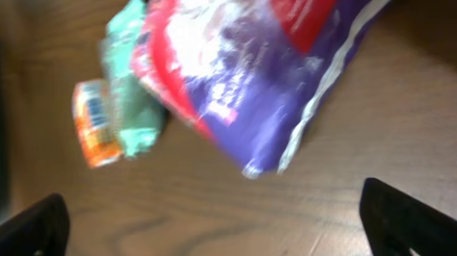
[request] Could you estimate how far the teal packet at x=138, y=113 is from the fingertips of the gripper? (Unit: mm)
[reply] It measures 155 millimeters.
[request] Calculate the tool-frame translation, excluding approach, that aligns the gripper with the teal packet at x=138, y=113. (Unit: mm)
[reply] To line the gripper up with the teal packet at x=138, y=113 in its own frame, it should move 52 millimeters to the left and 38 millimeters down.
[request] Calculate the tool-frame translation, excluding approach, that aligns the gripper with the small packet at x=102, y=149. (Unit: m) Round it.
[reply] Aligning the claw with the small packet at x=102, y=149 in the end effector's frame takes 0.09 meters to the left and 0.08 meters down.
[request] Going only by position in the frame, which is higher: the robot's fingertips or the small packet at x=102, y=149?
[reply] In the frame, the small packet at x=102, y=149 appears higher than the robot's fingertips.
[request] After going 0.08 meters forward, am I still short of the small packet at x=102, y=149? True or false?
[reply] true
